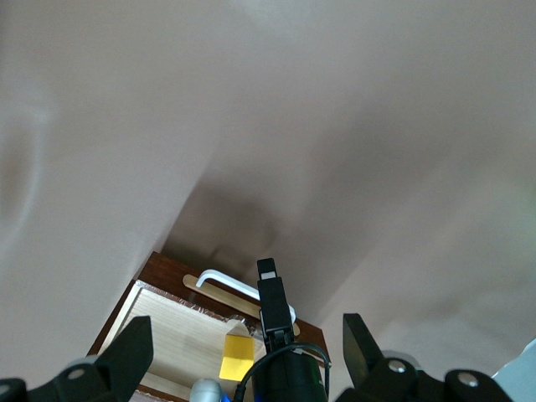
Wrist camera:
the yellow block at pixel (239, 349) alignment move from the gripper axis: Left: 3.7 cm and down: 22.3 cm.
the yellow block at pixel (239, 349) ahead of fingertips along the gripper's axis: 34.3 cm.
